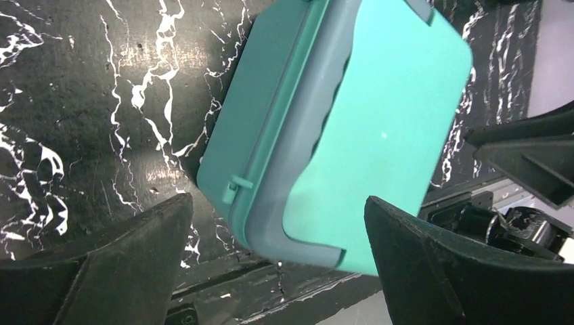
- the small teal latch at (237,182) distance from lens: 18.4 cm
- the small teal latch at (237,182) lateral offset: Left: 2.5 cm
